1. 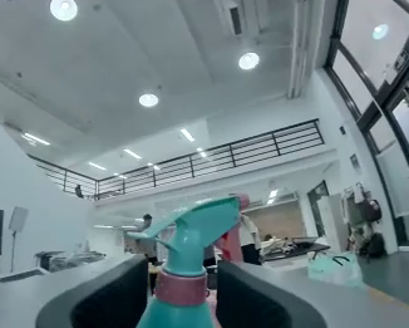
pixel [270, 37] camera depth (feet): 12
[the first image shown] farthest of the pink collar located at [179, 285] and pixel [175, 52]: pixel [175, 52]
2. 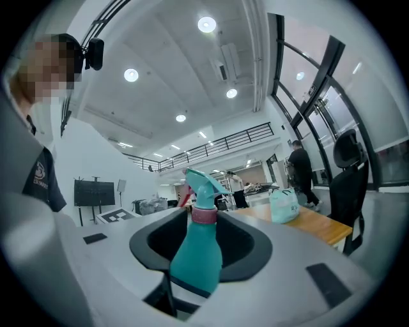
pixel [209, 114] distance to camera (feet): 15
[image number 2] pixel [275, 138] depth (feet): 12
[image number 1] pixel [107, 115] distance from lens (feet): 15
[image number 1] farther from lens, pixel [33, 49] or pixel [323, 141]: pixel [323, 141]
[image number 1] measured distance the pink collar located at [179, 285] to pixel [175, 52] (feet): 14
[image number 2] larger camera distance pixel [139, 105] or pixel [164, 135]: pixel [164, 135]
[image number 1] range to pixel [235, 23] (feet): 10
